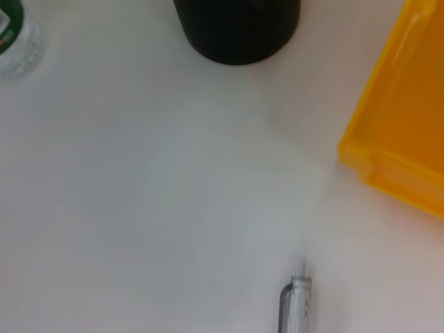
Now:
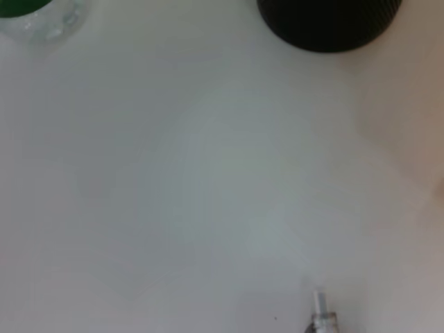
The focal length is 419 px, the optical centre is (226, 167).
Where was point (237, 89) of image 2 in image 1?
[171, 102]
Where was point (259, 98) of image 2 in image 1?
[189, 108]
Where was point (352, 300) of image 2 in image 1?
[271, 264]
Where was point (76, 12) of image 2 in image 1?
[34, 51]
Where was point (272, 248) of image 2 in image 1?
[206, 229]
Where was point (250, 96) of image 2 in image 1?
[182, 107]
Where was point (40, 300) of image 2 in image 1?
[24, 288]
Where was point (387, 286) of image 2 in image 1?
[297, 249]
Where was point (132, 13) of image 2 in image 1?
[81, 46]
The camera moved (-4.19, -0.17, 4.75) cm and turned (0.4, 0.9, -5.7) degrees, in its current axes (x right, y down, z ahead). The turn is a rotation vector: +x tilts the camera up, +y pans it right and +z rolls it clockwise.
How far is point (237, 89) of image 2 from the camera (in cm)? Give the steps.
In image 1: (171, 102)
Lens distortion: small
Without the rotation = (171, 102) rotated by (-0.4, -0.9, 5.7) degrees = (171, 99)
Shift in x = 171 - 237 = -66 px
Pixels from centre = 171 - 226 = -55 px
Depth = (focal length × move right - pixels from centre × move ahead) / shift = (419 × (-4.19) - (-55) × 4.75) / (-66) = (-1755.61 - (-261.25)) / (-66) = -1494.36 / (-66) = 22.6 cm
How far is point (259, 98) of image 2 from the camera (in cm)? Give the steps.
In image 1: (189, 108)
Lens distortion: small
Without the rotation = (189, 108) rotated by (-0.4, -0.9, 5.7) degrees = (188, 107)
Shift in x = 188 - 259 = -71 px
Pixels from centre = 188 - 226 = -38 px
Depth = (focal length × move right - pixels from centre × move ahead) / shift = (419 × (-4.19) - (-38) × 4.75) / (-71) = (-1755.61 - (-180.5)) / (-71) = -1575.11 / (-71) = 22.2 cm
